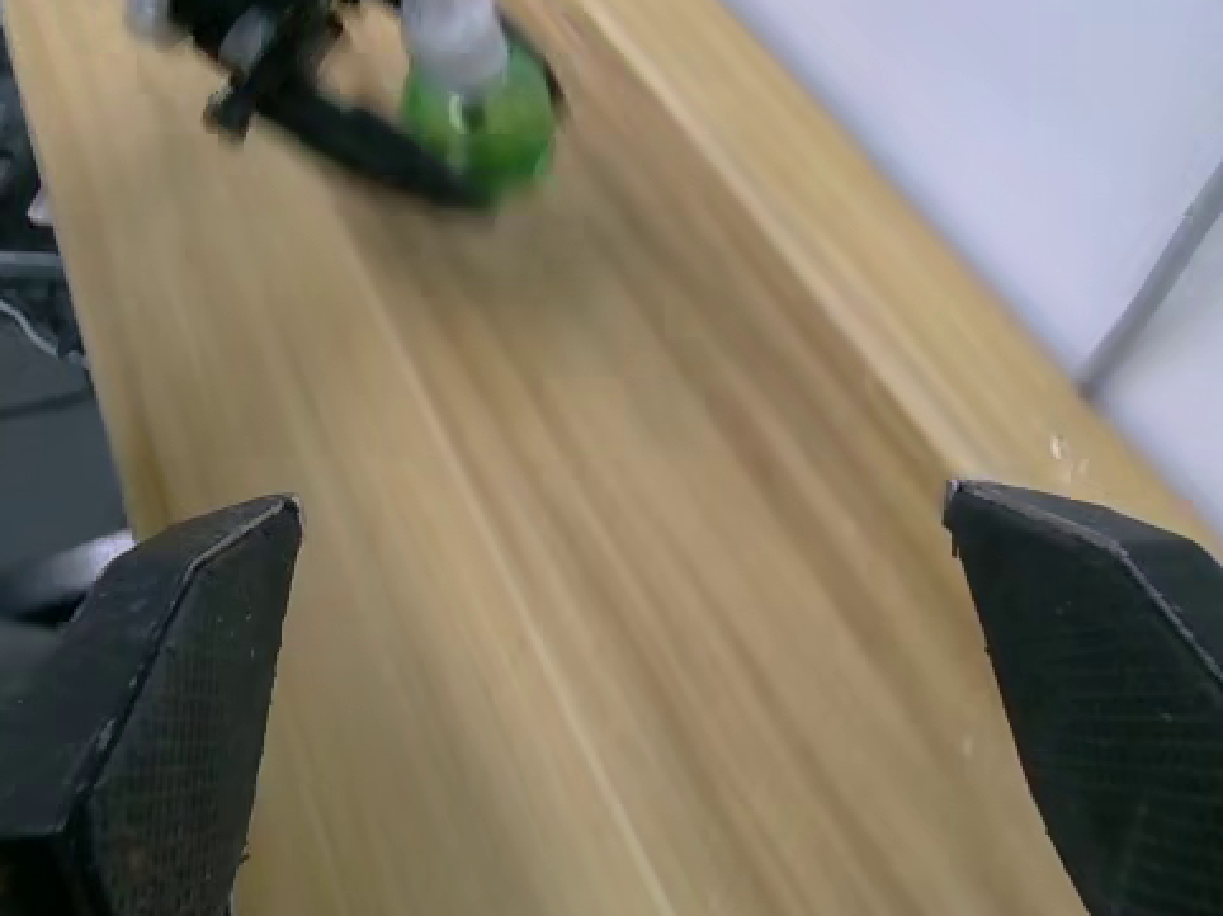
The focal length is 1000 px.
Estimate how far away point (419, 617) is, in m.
0.29
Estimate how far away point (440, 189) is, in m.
0.32
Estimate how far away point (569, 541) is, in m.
0.30
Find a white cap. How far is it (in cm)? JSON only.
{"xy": [455, 36], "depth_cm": 30.1}
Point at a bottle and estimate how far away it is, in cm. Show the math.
Pixel: (478, 107)
Edge pixels: (402, 103), (504, 33)
Span in the image = √((504 - 402)² + (103 - 33)²) = 124 px
Actual span ≈ 3.9 cm
Distance from the camera = focal length × actual span / span in the image = 1000 × 3.9 / 124 = 31.5 cm
